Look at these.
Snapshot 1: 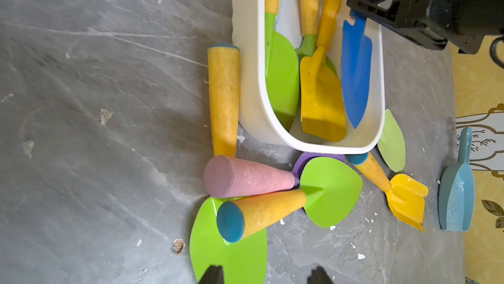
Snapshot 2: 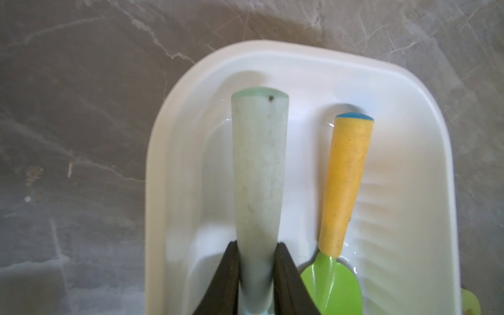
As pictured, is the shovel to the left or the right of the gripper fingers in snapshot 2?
Right.
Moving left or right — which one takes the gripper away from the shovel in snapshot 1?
Left.
